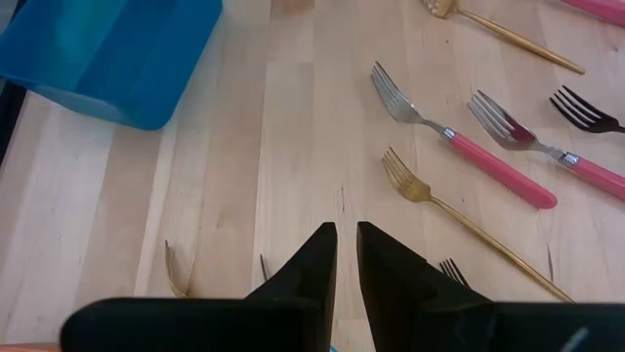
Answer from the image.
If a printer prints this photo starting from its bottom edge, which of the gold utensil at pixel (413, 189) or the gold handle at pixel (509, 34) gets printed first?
the gold utensil
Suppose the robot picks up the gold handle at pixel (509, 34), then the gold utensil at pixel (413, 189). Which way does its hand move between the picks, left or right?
left
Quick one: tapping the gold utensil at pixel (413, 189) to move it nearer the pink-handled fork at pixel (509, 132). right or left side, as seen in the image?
left
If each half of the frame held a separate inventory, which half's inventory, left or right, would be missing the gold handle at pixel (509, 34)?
left
